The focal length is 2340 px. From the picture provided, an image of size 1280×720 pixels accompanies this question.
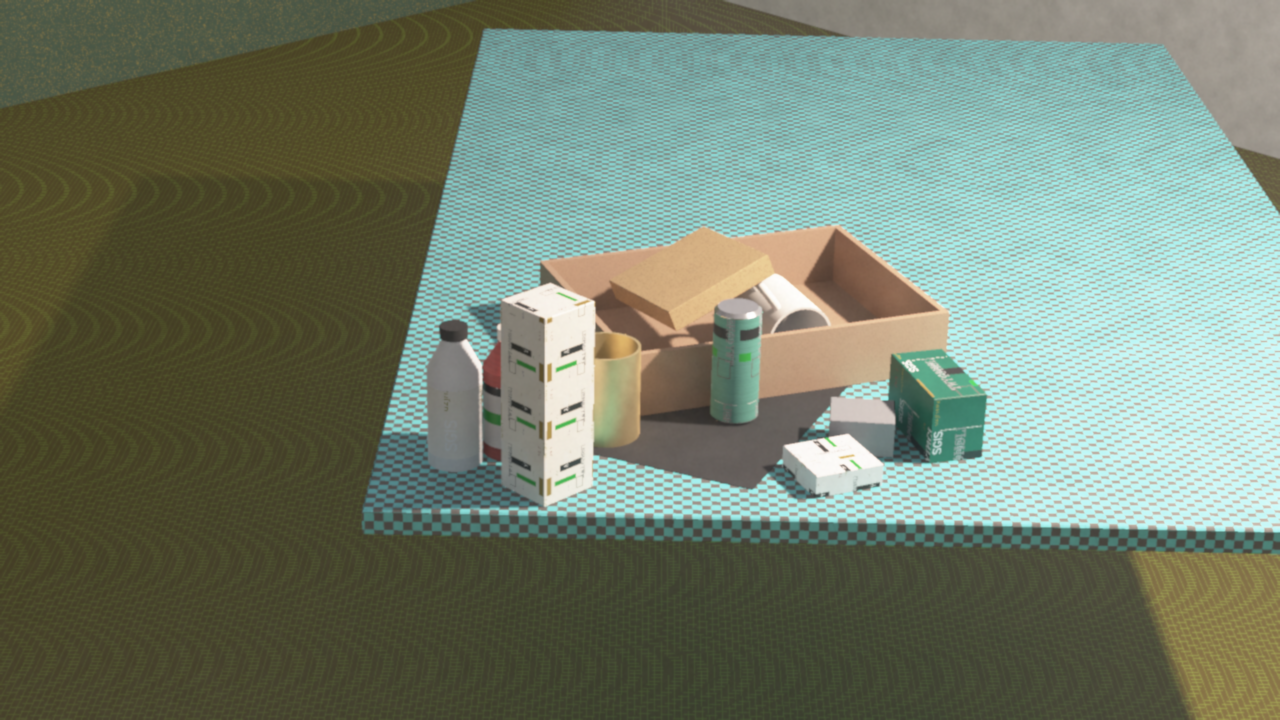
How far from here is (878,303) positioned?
286.9cm

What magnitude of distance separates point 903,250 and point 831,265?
163mm

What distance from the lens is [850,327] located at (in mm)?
2670

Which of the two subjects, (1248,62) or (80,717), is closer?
(80,717)

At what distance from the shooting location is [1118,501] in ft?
8.037

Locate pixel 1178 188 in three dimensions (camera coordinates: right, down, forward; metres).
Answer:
(0.770, -0.245, 3.343)

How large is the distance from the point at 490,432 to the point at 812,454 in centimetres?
34.4

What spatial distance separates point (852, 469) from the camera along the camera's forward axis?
244.6 centimetres

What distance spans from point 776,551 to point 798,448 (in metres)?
1.248

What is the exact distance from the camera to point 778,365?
2.655 m

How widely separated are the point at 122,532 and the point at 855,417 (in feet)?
5.309

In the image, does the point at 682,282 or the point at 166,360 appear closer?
the point at 682,282

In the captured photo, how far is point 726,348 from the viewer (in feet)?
8.391

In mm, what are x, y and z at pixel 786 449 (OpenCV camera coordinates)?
(156, 95, 2489)

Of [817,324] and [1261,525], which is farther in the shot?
[817,324]

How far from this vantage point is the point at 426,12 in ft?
21.432

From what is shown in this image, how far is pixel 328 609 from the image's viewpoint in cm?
352.5

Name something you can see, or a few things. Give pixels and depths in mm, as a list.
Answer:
- box [691,277]: 2705 mm
